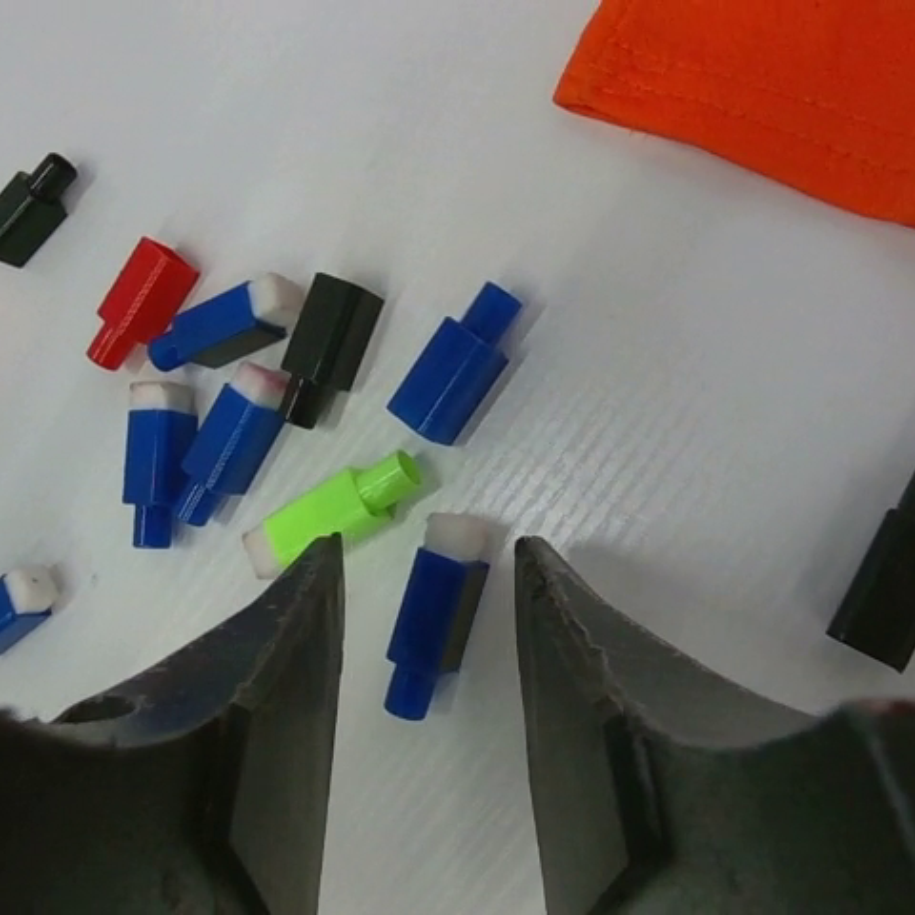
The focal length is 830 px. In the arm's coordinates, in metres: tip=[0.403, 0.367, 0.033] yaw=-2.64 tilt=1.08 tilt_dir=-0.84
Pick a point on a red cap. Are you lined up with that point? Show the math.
Red cap: pixel (153, 284)
Where the gripper would land if lowered straight down: (451, 554)
Gap right in the picture ≈ -0.078 m
Gap up in the picture ≈ 0.067 m
Picture right, in the arm's axes = (cos(yaw), sin(yaw)) = (cos(-2.64), sin(-2.64)) = (-0.877, -0.481)
Picture up, in the arm's axes = (-sin(yaw), cos(yaw)) = (0.481, -0.877)
Move = gap right * picture right + gap up * picture up = -0.078 * (-0.877, -0.481) + 0.067 * (0.481, -0.877) = (0.101, -0.021) m
Goal = tip + move = (0.403, 0.367) + (0.101, -0.021) = (0.504, 0.346) m
Distance to move = sqrt(0.101^2 + (-0.021)^2) = 0.103 m
Lined up (within 0.02 m)? 0.103 >= 0.02, so no
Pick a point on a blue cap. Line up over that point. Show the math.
Blue cap: pixel (462, 363)
Where the gripper would land if lowered straight down: (451, 554)
Gap right in the picture ≈ 0.002 m
Gap up in the picture ≈ 0.038 m
Picture right, in the arm's axes = (cos(yaw), sin(yaw)) = (cos(-2.64), sin(-2.64)) = (-0.877, -0.481)
Picture up, in the arm's axes = (-sin(yaw), cos(yaw)) = (0.481, -0.877)
Move = gap right * picture right + gap up * picture up = 0.002 * (-0.877, -0.481) + 0.038 * (0.481, -0.877) = (0.017, -0.034) m
Goal = tip + move = (0.403, 0.367) + (0.017, -0.034) = (0.420, 0.333) m
Distance to move = sqrt(0.017^2 + (-0.034)^2) = 0.038 m
Lined up before the move (within 0.02 m)? 0.038 >= 0.02, so no
